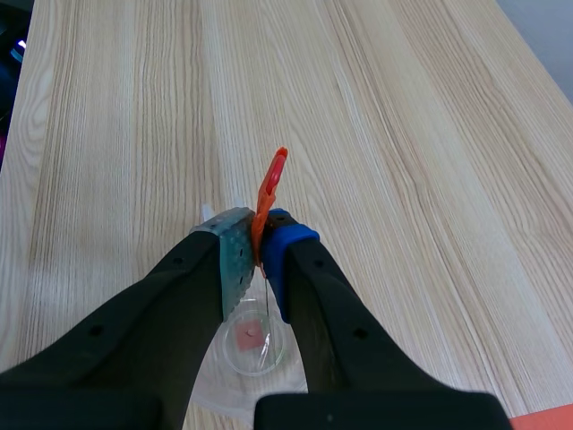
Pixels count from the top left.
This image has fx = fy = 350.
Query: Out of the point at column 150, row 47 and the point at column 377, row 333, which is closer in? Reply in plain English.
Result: Looks like the point at column 377, row 333.
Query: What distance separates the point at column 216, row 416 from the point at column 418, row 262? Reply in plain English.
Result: Estimated: 19.7 cm.
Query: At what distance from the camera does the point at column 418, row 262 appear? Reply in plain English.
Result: I'd estimate 29.9 cm.
